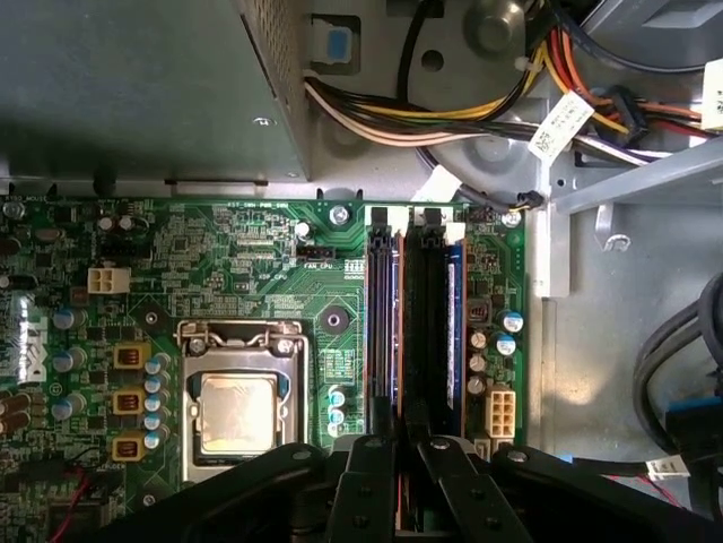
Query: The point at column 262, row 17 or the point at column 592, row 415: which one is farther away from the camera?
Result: The point at column 592, row 415.
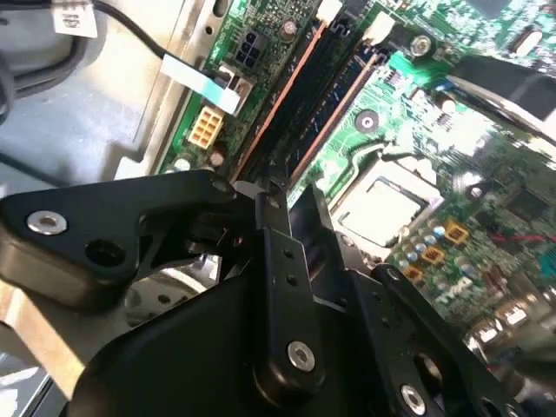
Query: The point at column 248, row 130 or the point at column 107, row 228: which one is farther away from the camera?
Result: The point at column 248, row 130.
